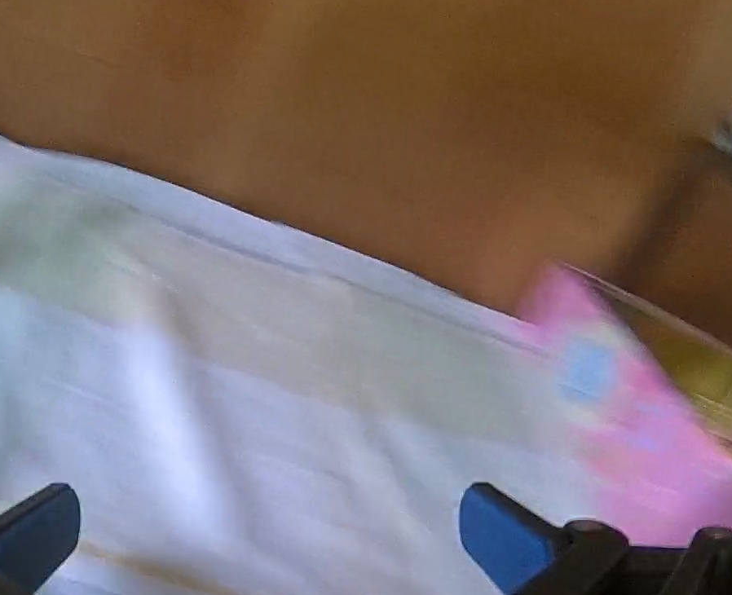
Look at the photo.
Give the depth of the point at (138, 74) relative to the camera. (Unit: centimetres) Digits only.
43.3
How far away from the viewer does the point at (729, 373) sit (centimetres)? Digits only.
57.9
please estimate depth for the point at (459, 234)
(Unit: centimetres) Digits only.
53.7
quick q: the point at (731, 17) farther from cam than the point at (299, 397)?
Yes
I want to know how far the point at (127, 574) is from the camera. (Unit: centimetres) Digits only.
14.9
